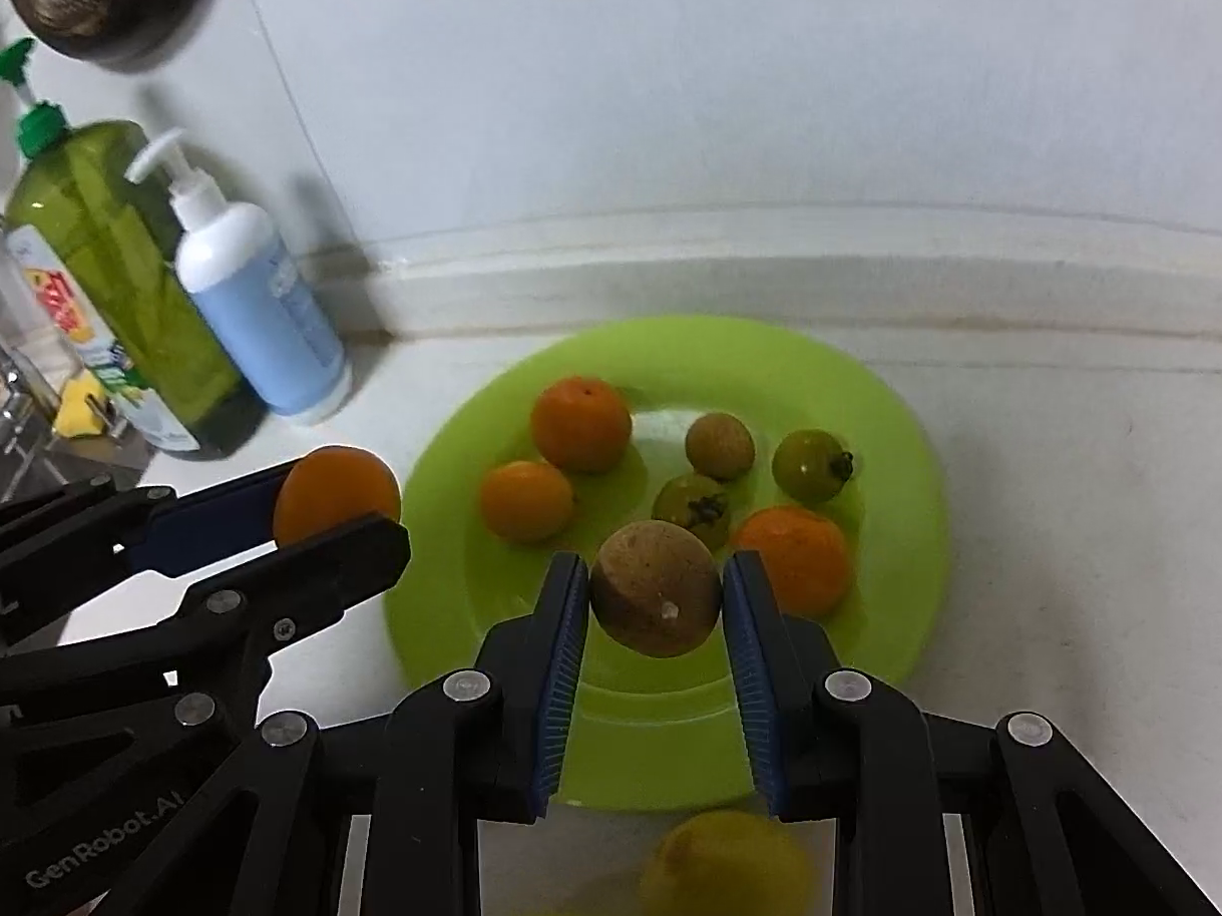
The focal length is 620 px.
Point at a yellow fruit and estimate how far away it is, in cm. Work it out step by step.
Location: (525, 498)
Endpoints: (479, 502), (573, 502)
Size in the image = 573 - 479 = 94 px
True size ~ 3.8 cm
Depth = focal length * true size / size in the image = 620 * 3.8 / 94 = 25.1 cm
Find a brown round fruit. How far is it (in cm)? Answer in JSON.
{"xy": [654, 579], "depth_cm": 11.6}
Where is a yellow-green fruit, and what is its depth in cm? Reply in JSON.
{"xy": [726, 882], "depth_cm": 11.8}
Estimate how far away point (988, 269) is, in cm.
27.1
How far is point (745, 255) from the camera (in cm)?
29.5
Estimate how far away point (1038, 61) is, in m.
0.201
